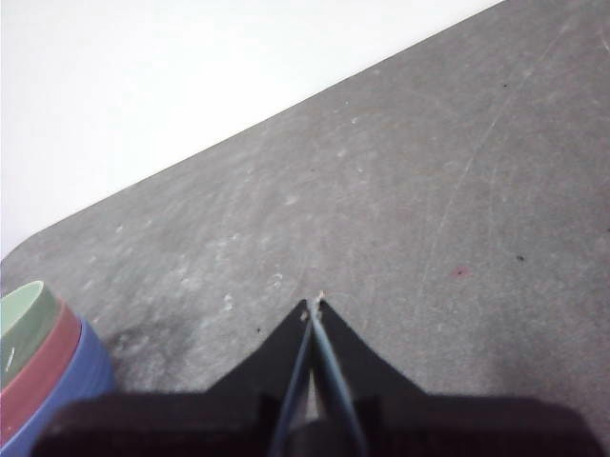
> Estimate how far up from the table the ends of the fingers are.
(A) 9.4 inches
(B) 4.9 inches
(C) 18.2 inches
(B) 4.9 inches
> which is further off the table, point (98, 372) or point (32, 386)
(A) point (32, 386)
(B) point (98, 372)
(A) point (32, 386)
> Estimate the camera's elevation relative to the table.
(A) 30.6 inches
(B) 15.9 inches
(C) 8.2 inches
(C) 8.2 inches
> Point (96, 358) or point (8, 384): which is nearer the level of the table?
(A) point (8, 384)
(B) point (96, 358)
(B) point (96, 358)
